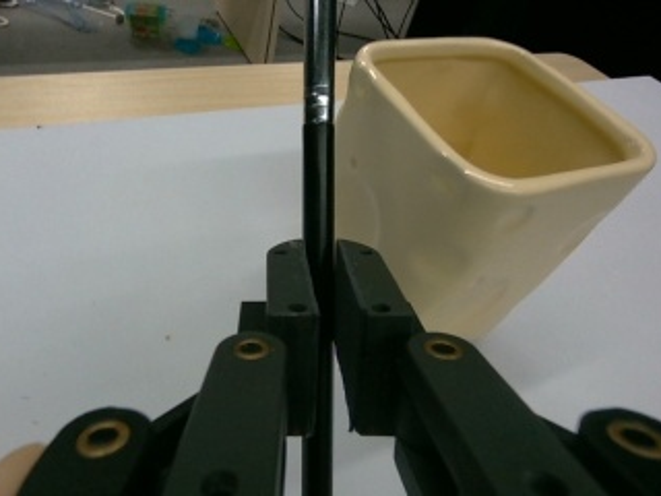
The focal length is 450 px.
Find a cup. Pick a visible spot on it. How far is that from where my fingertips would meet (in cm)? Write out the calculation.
Where the fingertips would meet: at (321, 278), depth ≈ 11.4 cm
Cup: at (554, 158), depth ≈ 17.1 cm
Ahead = object depth - fingertip depth = 17.1 - 11.4 = 5.7 cm
Right of the fingertips ≈ 9.5 cm
Down from the fingertips ≈ -4.2 cm
Total distance = sqrt(ahead^2 + right^2 + down^2) = sqrt(5.7^2 + 9.5^2 + (-4.2)^2) = 11.8 cm
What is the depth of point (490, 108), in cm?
19.2
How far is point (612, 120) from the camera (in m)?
0.149
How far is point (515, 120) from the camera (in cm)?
18.5
